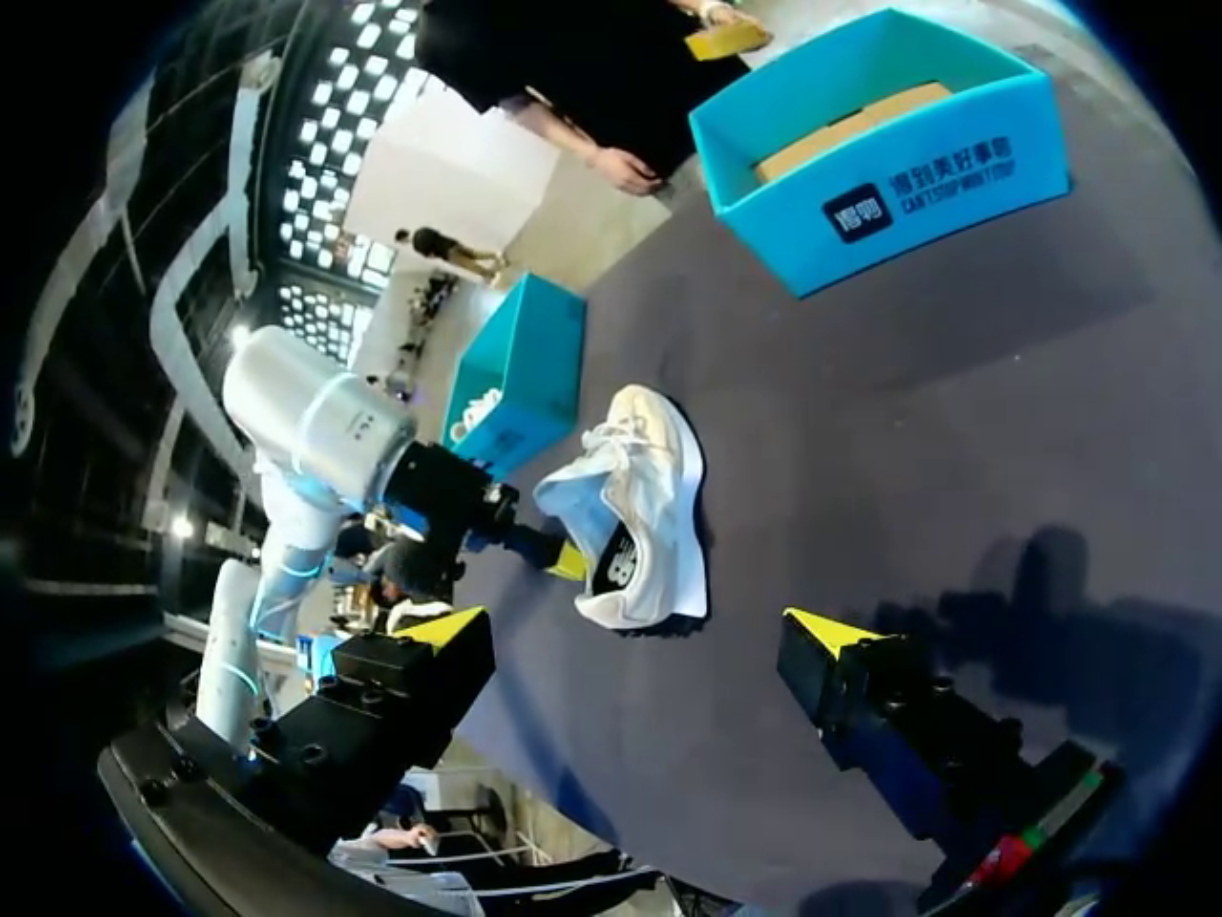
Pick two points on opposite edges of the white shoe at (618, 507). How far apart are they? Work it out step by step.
Physical size ~ 15.4 cm
Edges: (541, 509), (694, 507)
Size in pixels = sqrt((694 - 541)**2 + (509 - 507)**2) = 153 px
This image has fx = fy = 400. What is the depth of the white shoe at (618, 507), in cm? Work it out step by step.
Distance from the camera = focal length * physical size / size in pixels = 400 * 15.4 / 153 = 40.3 cm
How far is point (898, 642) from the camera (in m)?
0.07
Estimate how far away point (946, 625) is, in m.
0.21
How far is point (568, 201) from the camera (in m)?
3.78
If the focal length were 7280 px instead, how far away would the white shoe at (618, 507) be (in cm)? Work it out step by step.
Distance from the camera = focal length * physical size / size in pixels = 7280 * 15.4 / 153 = 732.8 cm
